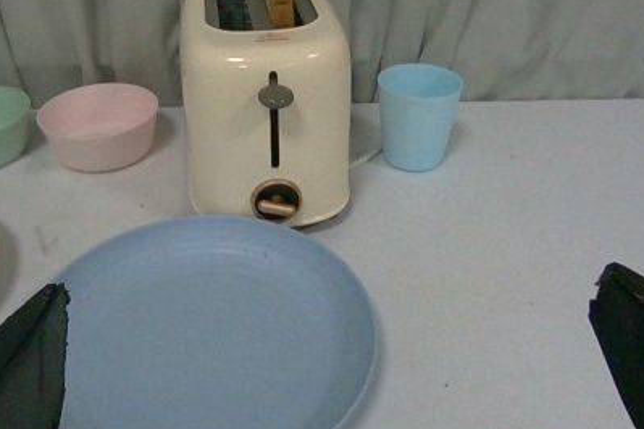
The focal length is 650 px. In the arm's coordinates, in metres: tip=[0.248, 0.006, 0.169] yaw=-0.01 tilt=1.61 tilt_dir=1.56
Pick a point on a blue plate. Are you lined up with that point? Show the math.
Blue plate: pixel (205, 347)
Going straight down, the gripper lands: below the picture
Offset right in the picture ~ -0.045 m
Offset up in the picture ~ 0.232 m
Picture right, in the arm's axes = (cos(yaw), sin(yaw)) = (cos(-0.01), sin(-0.01)) = (1.000, -0.010)
Picture up, in the arm's axes = (-sin(yaw), cos(yaw)) = (0.010, 1.000)
Move = offset right * picture right + offset up * picture up = -0.045 * (1.000, -0.010) + 0.232 * (0.010, 1.000) = (-0.043, 0.232) m
Target = tip + move = (0.248, 0.006) + (-0.043, 0.232) = (0.205, 0.238) m
Distance to move = sqrt((-0.043)**2 + 0.232**2) = 0.236 m
Lined up (within 0.02 m)? 0.236 >= 0.02, so no
